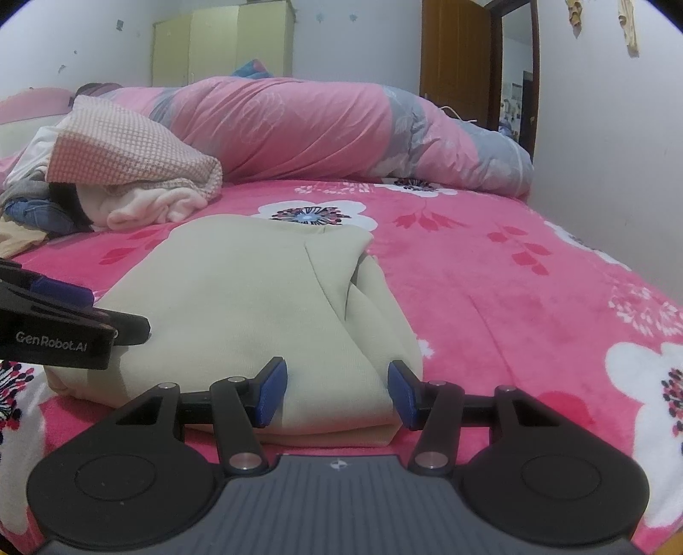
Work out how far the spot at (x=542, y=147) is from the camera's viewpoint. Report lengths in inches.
That's 60.0 inches.
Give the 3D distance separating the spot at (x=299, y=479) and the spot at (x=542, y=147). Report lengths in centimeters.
I'd say 215.8 centimeters.
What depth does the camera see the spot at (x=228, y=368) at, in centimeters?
Roughly 13.7 centimeters.
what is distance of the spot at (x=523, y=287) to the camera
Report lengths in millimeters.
Approximately 326 millimeters.
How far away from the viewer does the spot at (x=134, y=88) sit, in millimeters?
It's about 625 millimeters away.
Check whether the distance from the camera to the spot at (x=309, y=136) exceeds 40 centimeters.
Yes
